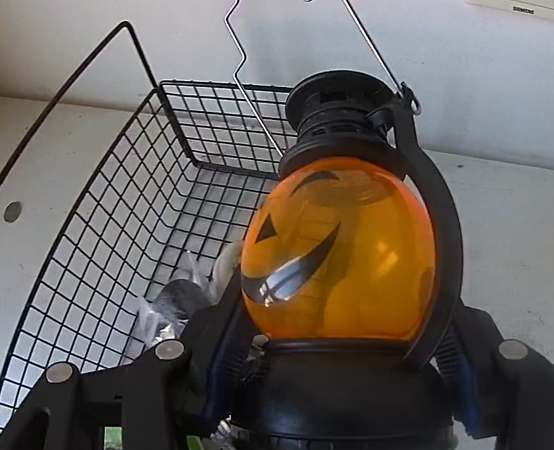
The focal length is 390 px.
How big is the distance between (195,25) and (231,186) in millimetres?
130

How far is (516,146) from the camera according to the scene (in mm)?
271

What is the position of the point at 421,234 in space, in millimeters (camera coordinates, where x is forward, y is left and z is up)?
(81, -31, -2)

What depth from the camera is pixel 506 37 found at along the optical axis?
19.7 centimetres

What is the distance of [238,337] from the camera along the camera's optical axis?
0.298ft

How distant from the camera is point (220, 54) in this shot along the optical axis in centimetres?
28.9

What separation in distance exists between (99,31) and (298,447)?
0.360 metres

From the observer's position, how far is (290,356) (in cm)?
8.0

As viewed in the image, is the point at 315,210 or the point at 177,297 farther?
the point at 177,297

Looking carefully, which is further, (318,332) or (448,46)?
(448,46)

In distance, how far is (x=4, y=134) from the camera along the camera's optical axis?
39.7cm

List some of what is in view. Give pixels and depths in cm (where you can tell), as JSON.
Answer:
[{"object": "orange pumpkin lantern", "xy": [337, 256], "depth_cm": 8.0}, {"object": "black wire basket", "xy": [108, 212]}]

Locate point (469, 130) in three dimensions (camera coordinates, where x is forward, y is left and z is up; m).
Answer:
(0.276, -0.151, 0.073)

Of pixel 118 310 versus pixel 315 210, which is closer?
pixel 315 210

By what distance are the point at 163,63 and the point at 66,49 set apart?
127 millimetres

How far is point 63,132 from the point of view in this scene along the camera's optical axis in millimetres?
379

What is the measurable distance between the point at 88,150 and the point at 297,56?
0.757 feet

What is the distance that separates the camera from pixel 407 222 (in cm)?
8.2
